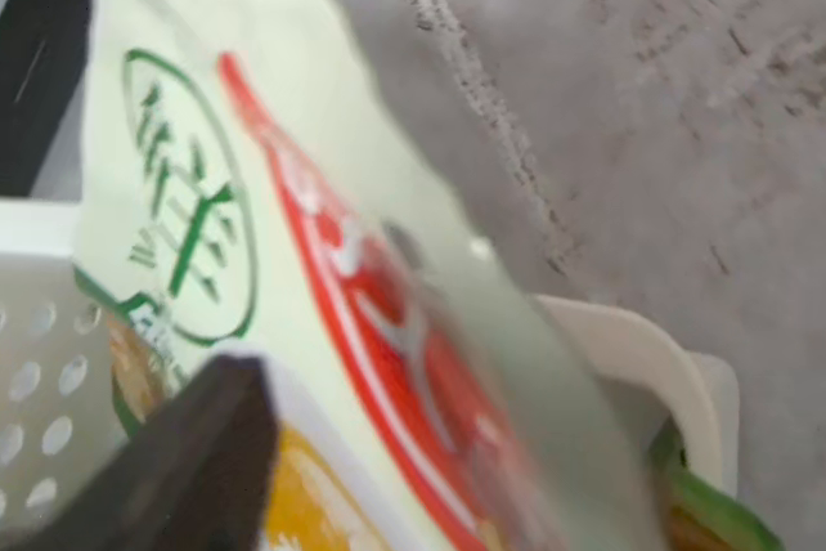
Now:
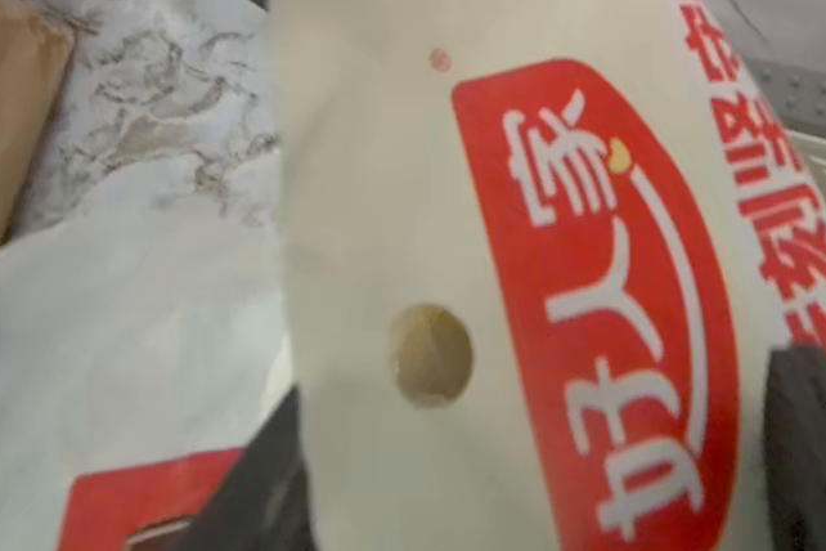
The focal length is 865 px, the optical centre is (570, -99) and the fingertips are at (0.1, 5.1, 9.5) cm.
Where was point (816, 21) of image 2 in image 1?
[401, 128]
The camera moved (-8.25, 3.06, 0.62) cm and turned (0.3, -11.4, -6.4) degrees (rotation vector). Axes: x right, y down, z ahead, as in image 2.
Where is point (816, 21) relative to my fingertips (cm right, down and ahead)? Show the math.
Same point in image 1: (401, 128)
Lens distortion: small
Corrected for the turn = (401, 128) rotated by (-0.3, 11.4, 6.4) degrees = (551, 118)
Shift in x = 551 - 816 = -265 px
Pixels from centre = 551 - 570 = -19 px
Depth = (focal length * move right - pixels from centre * move ahead) / shift = (865 * (-8.25) - (-19) * 0.62) / (-265) = (-7136.25 - (-11.78)) / (-265) = -7124.47 / (-265) = 26.9 cm
Right of the camera: about 7.7 cm
Down from the camera: about 3.5 cm
Offset = (right, down, depth) - fingertips = (7.7, 3.5, 26.9) - (0.1, 5.1, 9.5) = (7.6, -1.6, 17.4) cm
Would closing now pinch that exact spot? no
